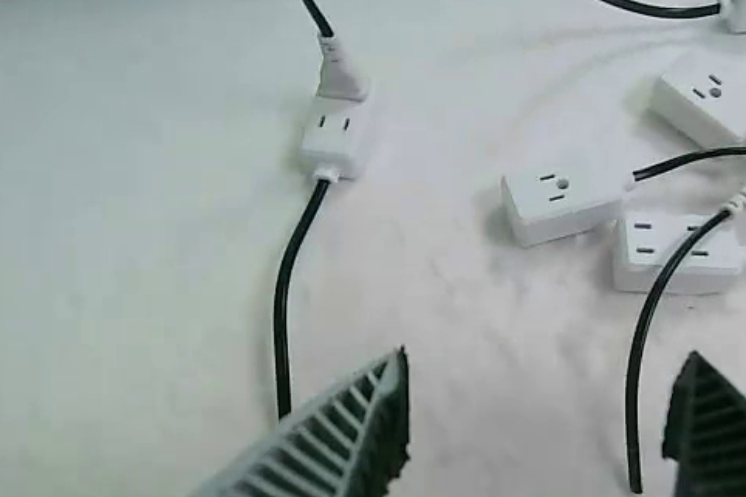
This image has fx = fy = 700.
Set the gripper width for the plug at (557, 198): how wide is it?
1.3 inches
